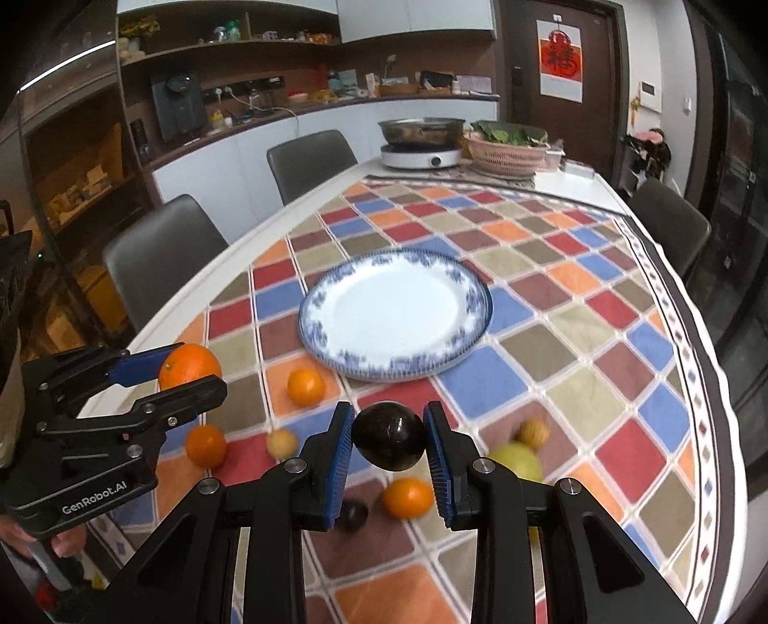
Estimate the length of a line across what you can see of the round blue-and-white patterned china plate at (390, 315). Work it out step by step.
True span ≈ 21.5 cm
Opposite edges: (298, 325), (492, 305)
Span in the image = √((492 - 298)² + (325 - 305)²) = 195 px
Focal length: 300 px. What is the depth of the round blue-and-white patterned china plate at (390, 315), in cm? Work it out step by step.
Depth = focal length × true span / span in the image = 300 × 21.5 / 195 = 33.1 cm
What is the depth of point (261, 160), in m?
1.05
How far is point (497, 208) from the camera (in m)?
0.53
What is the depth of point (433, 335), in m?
0.30
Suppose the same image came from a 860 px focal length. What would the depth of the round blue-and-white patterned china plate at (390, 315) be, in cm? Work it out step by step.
Depth = focal length × true span / span in the image = 860 × 21.5 / 195 = 94.8 cm
